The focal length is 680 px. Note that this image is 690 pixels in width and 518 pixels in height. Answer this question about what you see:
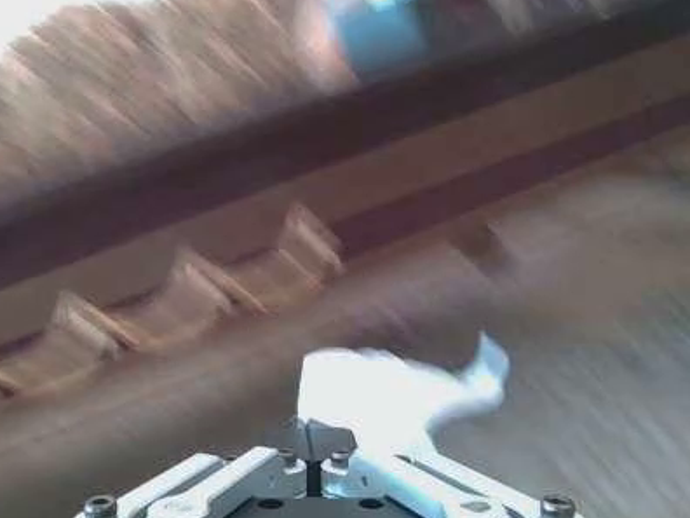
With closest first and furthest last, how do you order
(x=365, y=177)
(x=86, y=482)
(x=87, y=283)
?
(x=87, y=283)
(x=365, y=177)
(x=86, y=482)

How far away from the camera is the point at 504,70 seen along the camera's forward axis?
22.19 inches

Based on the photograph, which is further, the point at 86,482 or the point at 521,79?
the point at 86,482

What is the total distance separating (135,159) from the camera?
1.521 ft

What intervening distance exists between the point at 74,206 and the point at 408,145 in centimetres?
25.9

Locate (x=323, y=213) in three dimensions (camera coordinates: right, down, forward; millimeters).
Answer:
(-18, -35, 535)

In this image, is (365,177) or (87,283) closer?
(87,283)

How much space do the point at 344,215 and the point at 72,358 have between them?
0.24 meters

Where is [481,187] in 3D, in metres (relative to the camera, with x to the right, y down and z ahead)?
(0.116, -0.061, 0.608)

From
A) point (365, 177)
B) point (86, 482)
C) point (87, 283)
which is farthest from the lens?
point (86, 482)

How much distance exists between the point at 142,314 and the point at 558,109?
0.39 m

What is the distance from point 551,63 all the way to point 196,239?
32.3 centimetres

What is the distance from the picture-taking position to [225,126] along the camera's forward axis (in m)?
0.48

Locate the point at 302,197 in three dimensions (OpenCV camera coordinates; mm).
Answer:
(-34, -46, 521)

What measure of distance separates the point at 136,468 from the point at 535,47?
0.75 metres

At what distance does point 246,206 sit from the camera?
505mm

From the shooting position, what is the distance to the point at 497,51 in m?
0.56

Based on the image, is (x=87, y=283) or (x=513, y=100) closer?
(x=87, y=283)

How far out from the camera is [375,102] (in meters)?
0.52

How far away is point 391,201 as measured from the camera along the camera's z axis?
1.848 ft

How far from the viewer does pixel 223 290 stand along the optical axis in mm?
518

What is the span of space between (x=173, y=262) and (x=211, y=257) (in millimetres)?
29

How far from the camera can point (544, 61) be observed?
57.7 cm
